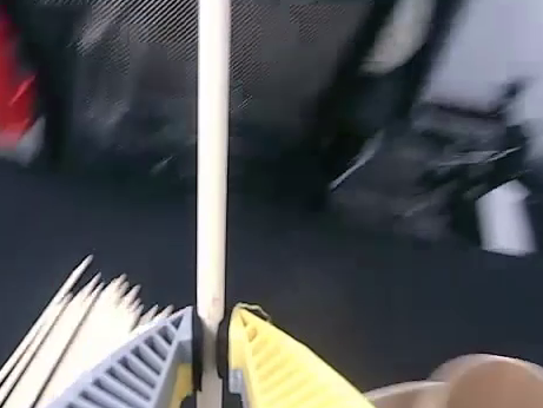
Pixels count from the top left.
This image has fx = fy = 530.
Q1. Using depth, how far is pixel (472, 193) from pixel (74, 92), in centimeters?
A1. Roughly 140.4 cm.

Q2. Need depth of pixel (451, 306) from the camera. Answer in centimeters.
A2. Roughly 50.2 cm.

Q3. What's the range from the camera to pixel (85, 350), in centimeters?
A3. Roughly 41.5 cm.

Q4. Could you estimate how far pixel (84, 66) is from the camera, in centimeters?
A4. Roughly 59.2 cm.

